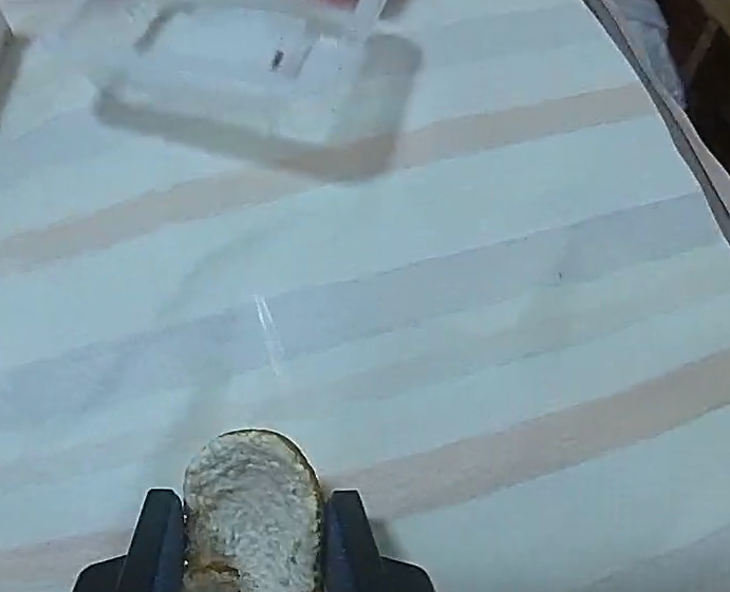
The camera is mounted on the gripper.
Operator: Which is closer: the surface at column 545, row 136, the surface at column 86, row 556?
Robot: the surface at column 86, row 556
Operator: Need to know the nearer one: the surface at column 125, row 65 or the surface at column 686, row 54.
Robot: the surface at column 125, row 65
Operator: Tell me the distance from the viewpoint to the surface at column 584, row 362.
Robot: 15.3 centimetres
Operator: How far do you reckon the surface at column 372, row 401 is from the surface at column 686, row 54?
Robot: 70.3 centimetres
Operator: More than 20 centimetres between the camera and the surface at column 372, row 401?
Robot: no
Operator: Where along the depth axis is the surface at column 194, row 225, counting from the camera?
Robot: 16.4 centimetres
